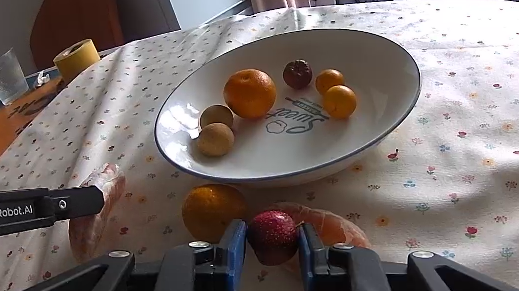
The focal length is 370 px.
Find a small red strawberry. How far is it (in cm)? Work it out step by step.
Position in the image: (273, 235)
Opposite edges: (251, 248), (296, 226)
Span in pixels = √((296 - 251)² + (248 - 226)²) = 50 px
True span ≈ 1.8 cm
Depth = focal length · true span / span in pixels = 370 · 1.8 / 50 = 13.3 cm
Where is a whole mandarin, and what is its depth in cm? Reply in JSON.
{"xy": [212, 210], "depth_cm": 20.4}
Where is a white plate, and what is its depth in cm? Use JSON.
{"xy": [363, 62], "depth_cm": 31.3}
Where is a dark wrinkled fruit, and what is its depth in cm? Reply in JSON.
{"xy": [297, 74], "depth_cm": 32.3}
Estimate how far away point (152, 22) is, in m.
1.116
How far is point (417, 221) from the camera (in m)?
0.198
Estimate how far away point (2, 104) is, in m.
0.653
